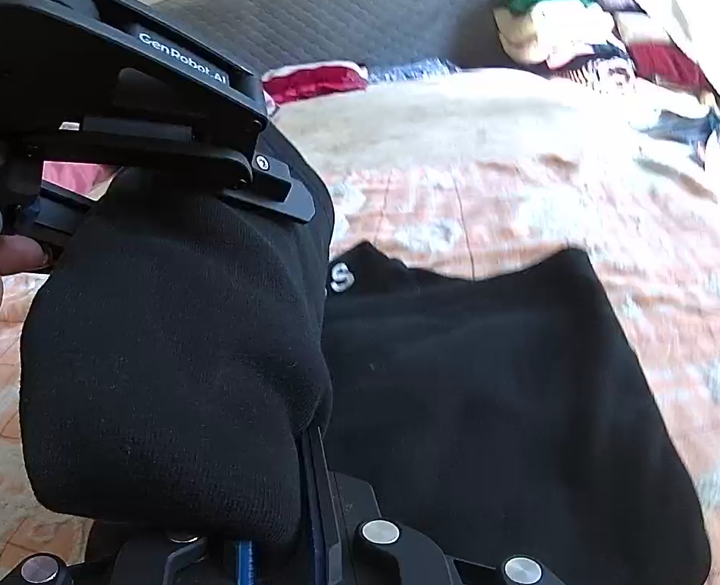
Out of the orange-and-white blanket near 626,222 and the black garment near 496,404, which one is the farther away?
the orange-and-white blanket
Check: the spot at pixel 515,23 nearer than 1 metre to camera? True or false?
false
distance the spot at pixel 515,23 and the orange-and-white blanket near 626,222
about 1.514 metres
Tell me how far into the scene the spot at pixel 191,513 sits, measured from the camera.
about 0.067 metres
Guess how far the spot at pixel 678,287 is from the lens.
about 0.272 metres
